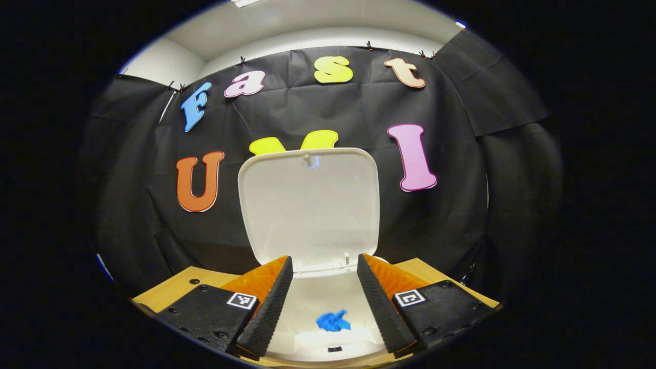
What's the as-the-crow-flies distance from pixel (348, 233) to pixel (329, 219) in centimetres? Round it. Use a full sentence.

The real-world distance between pixel (348, 233) and pixel (329, 219) is approximately 4 centimetres.

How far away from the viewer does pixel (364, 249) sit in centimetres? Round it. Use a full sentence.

Pixel (364, 249) appears at a camera distance of 22 centimetres.

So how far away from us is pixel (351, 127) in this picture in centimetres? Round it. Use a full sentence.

The range from the camera to pixel (351, 127) is 58 centimetres.

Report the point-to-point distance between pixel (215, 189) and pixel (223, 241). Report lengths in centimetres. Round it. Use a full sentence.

The estimated distance from pixel (223, 241) to pixel (215, 189) is 23 centimetres.

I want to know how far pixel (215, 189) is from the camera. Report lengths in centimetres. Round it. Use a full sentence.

The distance from the camera to pixel (215, 189) is 54 centimetres.

